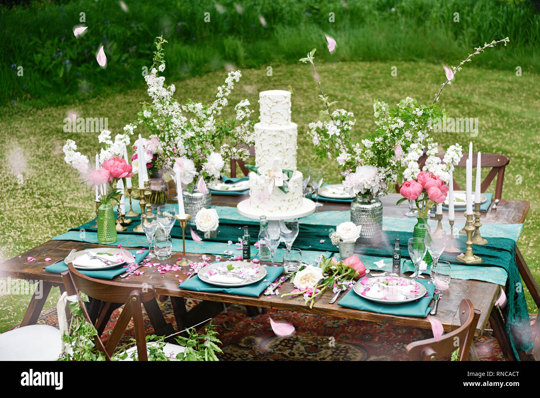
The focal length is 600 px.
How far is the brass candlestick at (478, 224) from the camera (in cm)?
294.5
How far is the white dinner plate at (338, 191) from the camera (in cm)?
392.4
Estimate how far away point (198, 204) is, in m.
3.311
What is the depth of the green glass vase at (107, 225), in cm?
313.5
